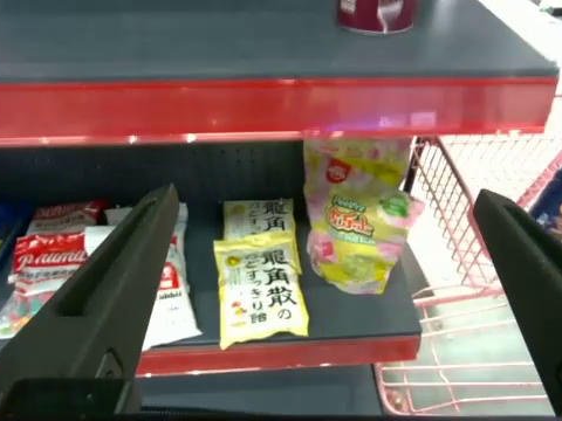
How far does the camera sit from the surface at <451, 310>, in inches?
about 41.2 inches

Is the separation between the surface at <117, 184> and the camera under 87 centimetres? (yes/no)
yes

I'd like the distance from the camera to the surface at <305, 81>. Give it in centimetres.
about 25.7 centimetres

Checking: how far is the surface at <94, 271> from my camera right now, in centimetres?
about 9.2 centimetres

